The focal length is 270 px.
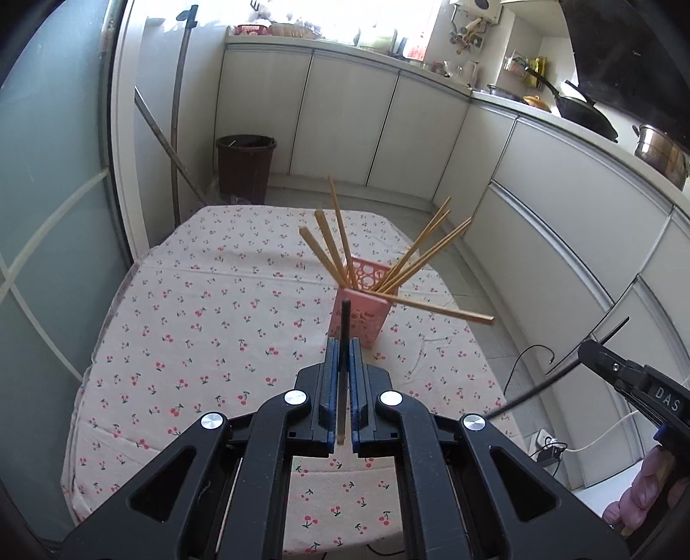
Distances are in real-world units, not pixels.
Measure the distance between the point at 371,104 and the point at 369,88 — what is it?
82 millimetres

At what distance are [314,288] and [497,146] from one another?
101.7cm

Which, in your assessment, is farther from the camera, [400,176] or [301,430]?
[400,176]

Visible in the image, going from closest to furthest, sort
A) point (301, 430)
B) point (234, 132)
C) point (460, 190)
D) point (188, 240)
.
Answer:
1. point (301, 430)
2. point (188, 240)
3. point (234, 132)
4. point (460, 190)

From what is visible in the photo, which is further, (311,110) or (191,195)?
(311,110)

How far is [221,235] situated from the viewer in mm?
495

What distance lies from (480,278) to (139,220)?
3.948ft

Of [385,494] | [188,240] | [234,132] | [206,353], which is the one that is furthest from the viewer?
[234,132]

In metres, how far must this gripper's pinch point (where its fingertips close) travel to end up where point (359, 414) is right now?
0.06

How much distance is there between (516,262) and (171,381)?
102.9cm

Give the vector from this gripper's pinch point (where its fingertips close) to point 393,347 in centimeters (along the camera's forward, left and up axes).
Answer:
(26.2, -7.4, -6.6)

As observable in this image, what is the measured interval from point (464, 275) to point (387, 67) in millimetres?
1019

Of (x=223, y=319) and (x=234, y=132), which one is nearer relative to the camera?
(x=223, y=319)

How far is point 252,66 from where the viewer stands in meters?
0.83

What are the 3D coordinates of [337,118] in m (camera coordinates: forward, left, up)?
(1.073, 0.032, 0.757)

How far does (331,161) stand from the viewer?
48.20 inches

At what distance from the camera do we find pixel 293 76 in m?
0.90

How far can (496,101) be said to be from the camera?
824 mm

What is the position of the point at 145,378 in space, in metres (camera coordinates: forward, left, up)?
(0.253, 0.255, -0.124)

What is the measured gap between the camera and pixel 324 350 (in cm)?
36.4

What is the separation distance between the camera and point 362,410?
73 mm

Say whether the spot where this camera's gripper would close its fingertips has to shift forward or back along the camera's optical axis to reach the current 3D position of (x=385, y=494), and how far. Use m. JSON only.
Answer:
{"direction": "forward", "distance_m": 0.095}

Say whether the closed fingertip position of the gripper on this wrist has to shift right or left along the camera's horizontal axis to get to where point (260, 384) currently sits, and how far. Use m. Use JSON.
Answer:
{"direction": "left", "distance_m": 0.104}

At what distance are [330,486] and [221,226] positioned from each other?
0.51 meters

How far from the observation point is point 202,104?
0.78 m

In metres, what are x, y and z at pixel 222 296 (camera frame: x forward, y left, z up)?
(0.388, 0.192, -0.024)

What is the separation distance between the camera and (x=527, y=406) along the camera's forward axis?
0.63 meters
